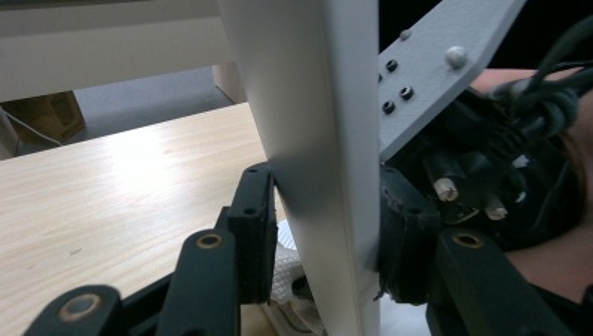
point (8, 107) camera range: 145.4 cm.
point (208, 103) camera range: 206.8 cm.
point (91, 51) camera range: 134.4 cm.
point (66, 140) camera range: 167.9 cm.
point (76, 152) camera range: 40.4 cm.
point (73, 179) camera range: 35.9 cm.
